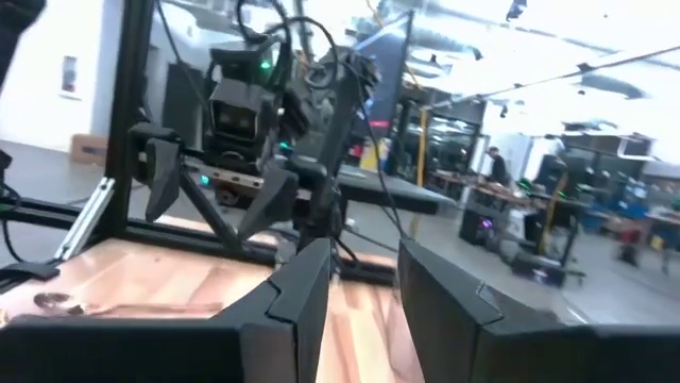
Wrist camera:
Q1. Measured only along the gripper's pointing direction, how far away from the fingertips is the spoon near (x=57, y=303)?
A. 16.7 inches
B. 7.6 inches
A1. B. 7.6 inches

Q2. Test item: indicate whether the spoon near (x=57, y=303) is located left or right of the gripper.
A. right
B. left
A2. B. left

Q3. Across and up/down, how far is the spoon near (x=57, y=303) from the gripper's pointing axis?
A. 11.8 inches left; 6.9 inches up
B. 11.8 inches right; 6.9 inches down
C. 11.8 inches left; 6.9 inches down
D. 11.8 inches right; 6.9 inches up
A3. C. 11.8 inches left; 6.9 inches down

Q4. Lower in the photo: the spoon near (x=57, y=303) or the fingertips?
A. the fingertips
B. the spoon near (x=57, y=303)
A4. B. the spoon near (x=57, y=303)

